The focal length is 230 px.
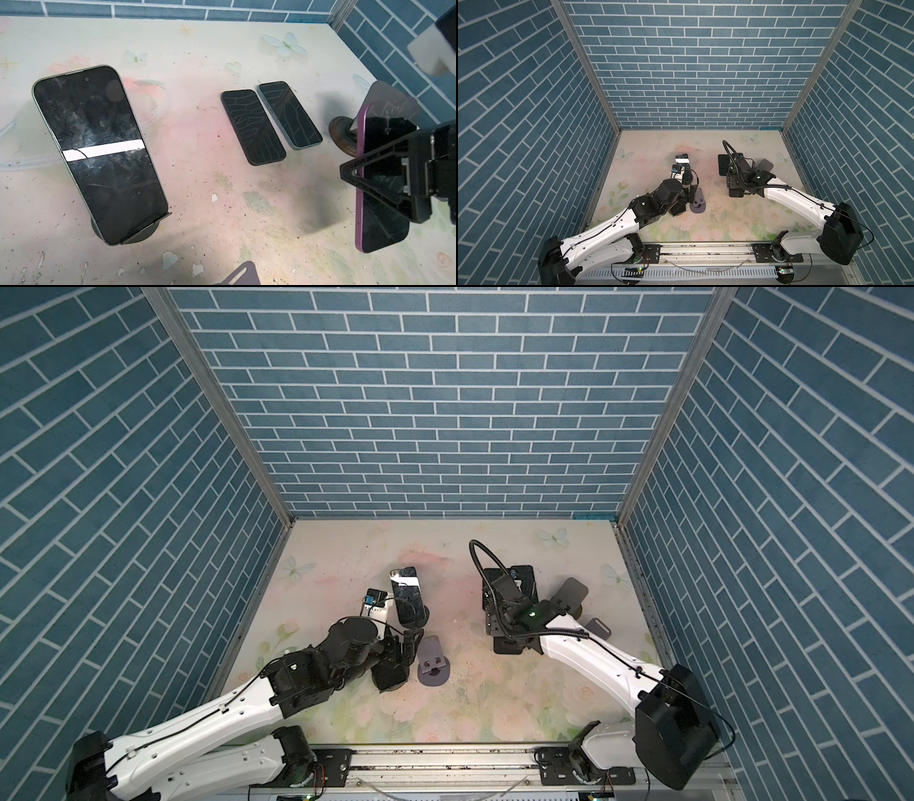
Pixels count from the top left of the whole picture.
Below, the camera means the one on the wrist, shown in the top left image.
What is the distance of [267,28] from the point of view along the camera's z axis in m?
0.659

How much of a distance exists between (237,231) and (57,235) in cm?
21.7

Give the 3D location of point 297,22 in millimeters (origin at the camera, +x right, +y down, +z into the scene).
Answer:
(188, -303, 727)

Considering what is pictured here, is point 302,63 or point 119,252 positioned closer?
point 119,252

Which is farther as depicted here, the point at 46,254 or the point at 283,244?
the point at 283,244

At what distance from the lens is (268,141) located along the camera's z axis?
0.412 m

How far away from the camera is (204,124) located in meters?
0.399

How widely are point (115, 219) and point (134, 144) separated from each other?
0.227 feet

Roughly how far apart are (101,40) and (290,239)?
1.514ft

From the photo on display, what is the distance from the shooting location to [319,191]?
391mm

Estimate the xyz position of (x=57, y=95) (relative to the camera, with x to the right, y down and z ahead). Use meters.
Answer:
(-0.140, -0.036, 0.187)

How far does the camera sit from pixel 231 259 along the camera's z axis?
28.3 centimetres

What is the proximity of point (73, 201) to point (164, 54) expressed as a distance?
315 millimetres

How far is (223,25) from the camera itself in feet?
1.982

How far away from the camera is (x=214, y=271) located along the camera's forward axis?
268 millimetres

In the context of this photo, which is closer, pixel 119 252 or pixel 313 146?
pixel 119 252

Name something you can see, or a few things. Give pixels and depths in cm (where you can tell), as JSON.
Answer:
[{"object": "black stand", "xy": [148, 233]}, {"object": "purple phone", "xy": [383, 227], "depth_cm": 26.0}]

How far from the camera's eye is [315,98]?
54.0 centimetres
